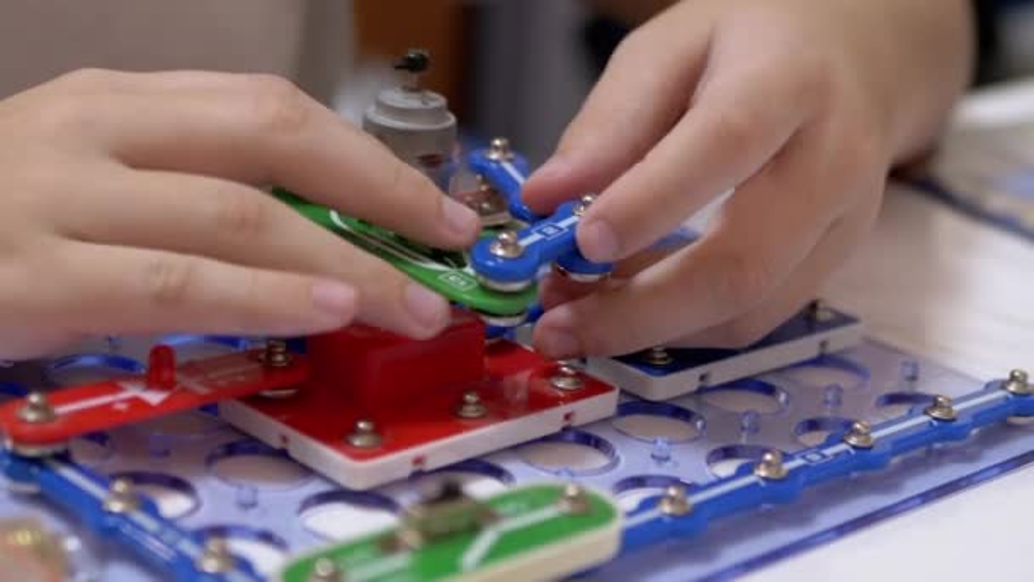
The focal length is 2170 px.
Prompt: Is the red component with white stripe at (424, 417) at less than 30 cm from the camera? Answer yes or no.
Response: No

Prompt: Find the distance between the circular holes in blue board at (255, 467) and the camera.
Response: About 41.2 cm

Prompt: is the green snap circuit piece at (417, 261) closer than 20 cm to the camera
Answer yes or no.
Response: No

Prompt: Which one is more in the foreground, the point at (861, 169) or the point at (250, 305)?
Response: The point at (250, 305)

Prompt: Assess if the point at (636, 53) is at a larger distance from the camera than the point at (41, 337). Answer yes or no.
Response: Yes

